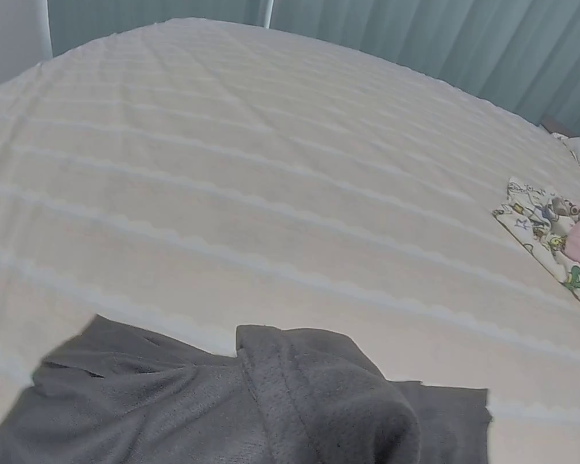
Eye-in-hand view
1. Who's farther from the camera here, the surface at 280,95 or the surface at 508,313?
surface at 280,95
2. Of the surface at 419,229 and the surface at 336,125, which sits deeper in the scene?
surface at 336,125
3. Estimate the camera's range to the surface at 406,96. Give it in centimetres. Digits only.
72.3
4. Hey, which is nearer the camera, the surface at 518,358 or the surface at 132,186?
surface at 518,358
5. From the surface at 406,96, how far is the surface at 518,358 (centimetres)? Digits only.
69.9
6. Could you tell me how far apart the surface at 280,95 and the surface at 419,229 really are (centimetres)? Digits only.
37.6
